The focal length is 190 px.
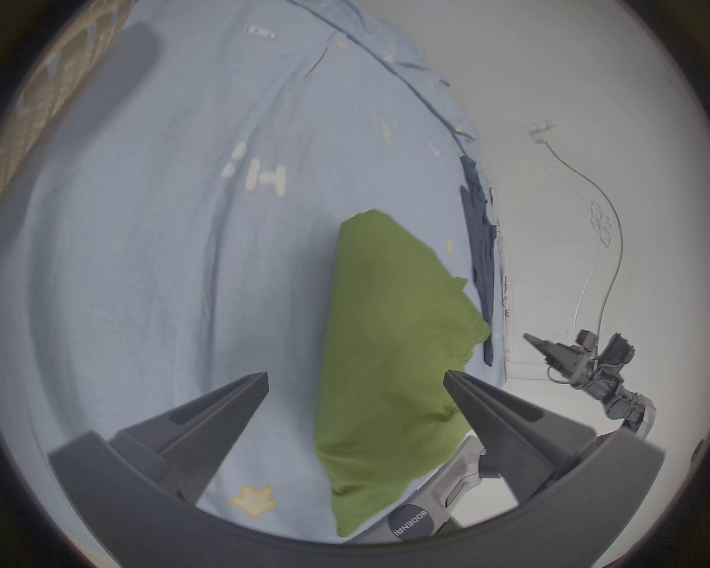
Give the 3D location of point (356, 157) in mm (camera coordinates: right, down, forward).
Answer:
(2, -143, 192)

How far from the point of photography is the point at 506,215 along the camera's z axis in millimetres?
819

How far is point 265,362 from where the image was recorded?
112 millimetres

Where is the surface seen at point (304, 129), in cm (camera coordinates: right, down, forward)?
(-4.8, -14.7, 14.8)

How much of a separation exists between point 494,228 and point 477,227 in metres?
0.28

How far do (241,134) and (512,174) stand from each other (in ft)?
4.23

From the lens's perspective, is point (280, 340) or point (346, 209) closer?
point (280, 340)

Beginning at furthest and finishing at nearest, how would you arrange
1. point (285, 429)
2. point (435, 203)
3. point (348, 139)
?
1. point (435, 203)
2. point (348, 139)
3. point (285, 429)

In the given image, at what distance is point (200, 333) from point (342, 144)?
21.4 centimetres

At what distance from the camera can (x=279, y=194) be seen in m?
0.13

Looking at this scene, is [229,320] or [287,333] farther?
[287,333]

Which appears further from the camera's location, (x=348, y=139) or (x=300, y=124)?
(x=348, y=139)

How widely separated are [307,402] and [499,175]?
1.35 metres

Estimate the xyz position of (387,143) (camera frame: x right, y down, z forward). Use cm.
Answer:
(4.8, -20.6, 24.0)

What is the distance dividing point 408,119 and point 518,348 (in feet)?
3.19

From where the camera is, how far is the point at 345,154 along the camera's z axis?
181 millimetres

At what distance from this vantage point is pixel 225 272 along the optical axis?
0.10m

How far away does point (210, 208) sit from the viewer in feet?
0.32

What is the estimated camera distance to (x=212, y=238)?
0.321 ft

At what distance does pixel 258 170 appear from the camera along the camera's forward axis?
0.391 ft

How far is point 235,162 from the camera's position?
10.7 centimetres

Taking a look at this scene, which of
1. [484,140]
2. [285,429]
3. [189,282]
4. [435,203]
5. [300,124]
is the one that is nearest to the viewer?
[189,282]

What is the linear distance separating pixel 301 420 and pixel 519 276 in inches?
41.16
